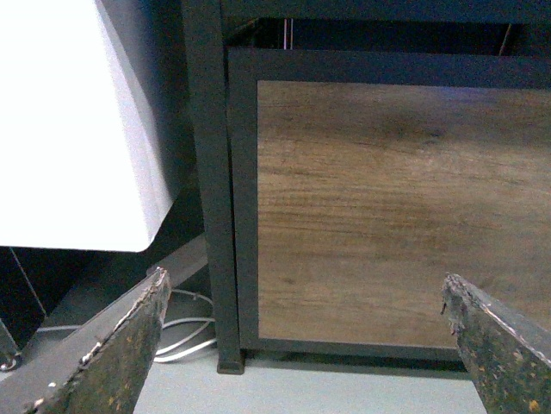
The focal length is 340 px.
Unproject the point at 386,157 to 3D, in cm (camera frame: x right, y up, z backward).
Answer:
(12.2, 5.7, -37.1)

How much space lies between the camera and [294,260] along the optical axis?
0.463 metres

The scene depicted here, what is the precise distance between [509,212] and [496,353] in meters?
0.392

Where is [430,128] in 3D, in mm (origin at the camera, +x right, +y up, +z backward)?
(160, 84, -352)

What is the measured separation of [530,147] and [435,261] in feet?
0.563

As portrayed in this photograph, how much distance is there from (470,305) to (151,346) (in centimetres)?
8.4

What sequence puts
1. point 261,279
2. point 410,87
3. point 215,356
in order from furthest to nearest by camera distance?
point 215,356, point 261,279, point 410,87

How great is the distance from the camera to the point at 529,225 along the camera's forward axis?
1.338 feet

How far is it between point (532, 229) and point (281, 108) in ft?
1.102

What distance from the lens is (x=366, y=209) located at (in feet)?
1.341

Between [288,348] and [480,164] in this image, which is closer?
[480,164]

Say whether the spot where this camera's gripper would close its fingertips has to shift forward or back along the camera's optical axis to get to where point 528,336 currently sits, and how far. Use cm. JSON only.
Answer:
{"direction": "back", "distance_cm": 2.9}

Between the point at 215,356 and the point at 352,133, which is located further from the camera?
the point at 215,356

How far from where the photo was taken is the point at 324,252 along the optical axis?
1.481 feet

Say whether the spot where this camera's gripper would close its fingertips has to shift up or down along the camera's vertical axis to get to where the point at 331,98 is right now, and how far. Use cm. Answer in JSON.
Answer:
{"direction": "up", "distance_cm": 13.2}

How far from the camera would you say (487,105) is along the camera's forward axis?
33.7 centimetres

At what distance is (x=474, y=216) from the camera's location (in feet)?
1.328

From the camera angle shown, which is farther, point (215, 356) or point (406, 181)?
point (215, 356)

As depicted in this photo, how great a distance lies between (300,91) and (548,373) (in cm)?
31.2

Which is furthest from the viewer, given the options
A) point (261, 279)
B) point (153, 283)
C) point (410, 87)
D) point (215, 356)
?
point (215, 356)

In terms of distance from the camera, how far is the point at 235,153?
14.88 inches

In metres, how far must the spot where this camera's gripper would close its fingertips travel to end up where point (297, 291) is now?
0.408

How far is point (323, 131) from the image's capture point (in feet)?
1.179

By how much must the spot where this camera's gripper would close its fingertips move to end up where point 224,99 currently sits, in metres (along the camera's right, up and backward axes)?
(-0.059, 0.132, -0.241)

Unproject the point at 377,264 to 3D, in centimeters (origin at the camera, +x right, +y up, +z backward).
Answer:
(13.7, -7.2, -45.7)

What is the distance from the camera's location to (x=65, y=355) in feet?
0.214

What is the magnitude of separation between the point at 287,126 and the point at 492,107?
0.204m
